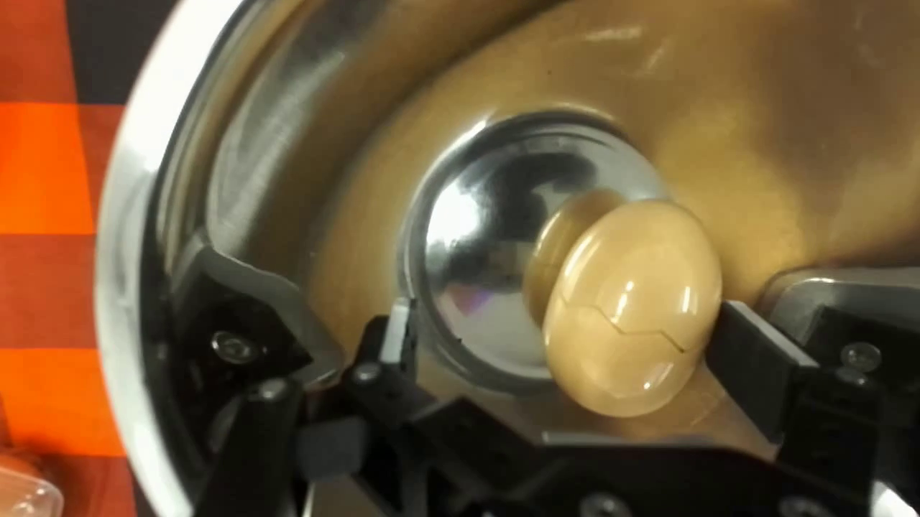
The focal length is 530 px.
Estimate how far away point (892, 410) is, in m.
0.114
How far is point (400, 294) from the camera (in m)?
0.173
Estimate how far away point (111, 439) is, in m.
0.189
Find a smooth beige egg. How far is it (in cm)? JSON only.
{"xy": [637, 289], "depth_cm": 14.0}
